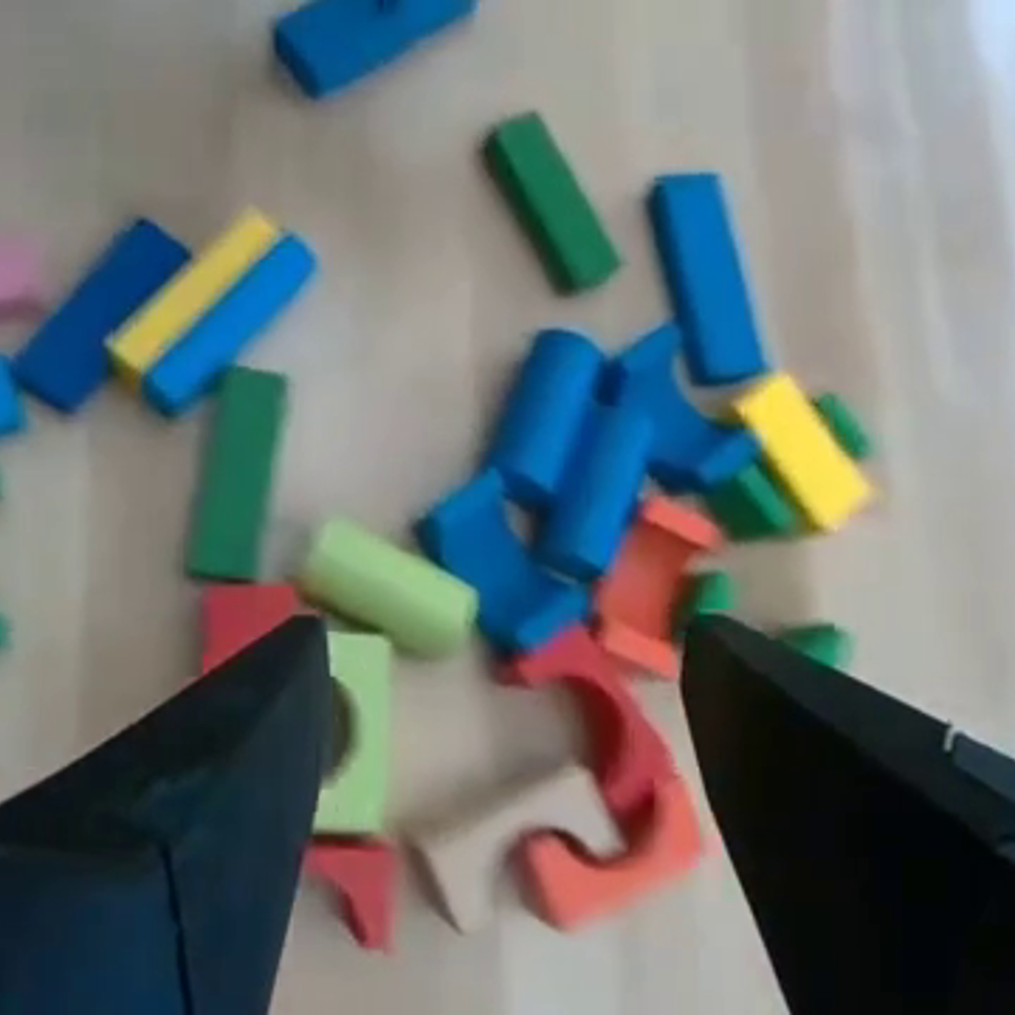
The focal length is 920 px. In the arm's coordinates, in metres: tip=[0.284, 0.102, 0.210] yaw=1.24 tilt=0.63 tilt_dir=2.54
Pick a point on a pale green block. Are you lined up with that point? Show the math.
Pale green block: at (384, 587)
Going straight down, the gripper lands at: (336, 713)
Gap right in the image ~ 0.013 m
Gap up in the image ~ 0.040 m
Image right, in the arm's axes = (cos(yaw), sin(yaw)) = (cos(1.24), sin(1.24)) = (0.325, 0.946)
Image up, in the arm's axes = (-sin(yaw), cos(yaw)) = (-0.946, 0.325)
Move = gap right * image right + gap up * image up = 0.013 * (0.325, 0.946) + 0.040 * (-0.946, 0.325) = (-0.034, 0.025) m
Target = tip + move = (0.284, 0.102) + (-0.034, 0.025) = (0.250, 0.127) m
Length of the move = sqrt((-0.034)**2 + 0.025**2) = 0.042 m
Lined up (within 0.02 m)? 0.042 >= 0.02, so no
